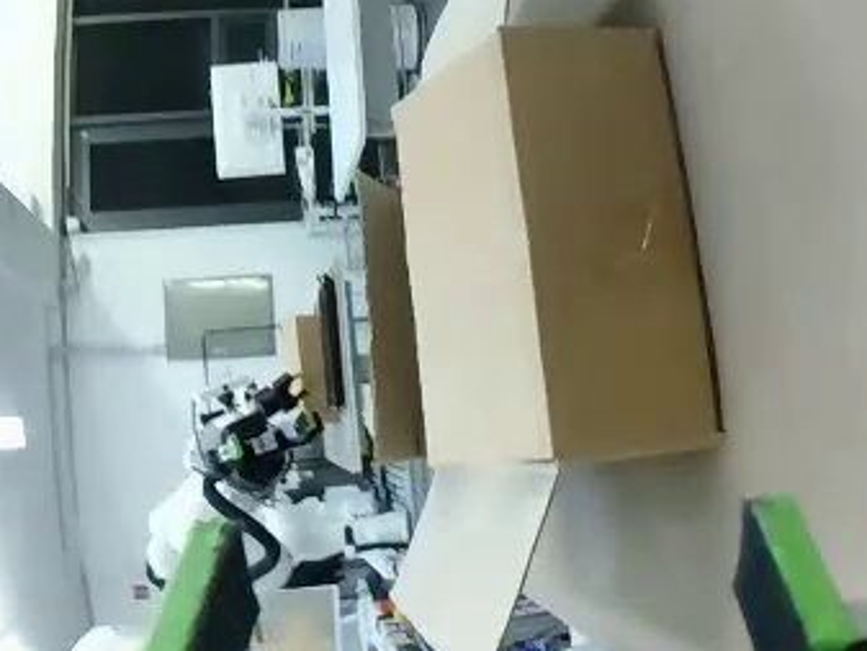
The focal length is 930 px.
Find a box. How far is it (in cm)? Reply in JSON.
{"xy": [549, 243], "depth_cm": 49.2}
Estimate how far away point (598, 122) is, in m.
0.517
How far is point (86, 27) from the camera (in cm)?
535.8
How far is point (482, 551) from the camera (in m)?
0.560
